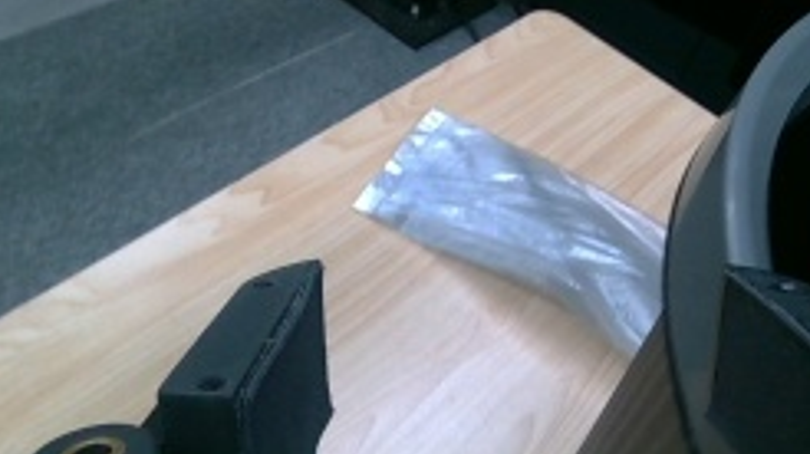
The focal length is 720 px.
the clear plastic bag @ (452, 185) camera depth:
48.0 cm
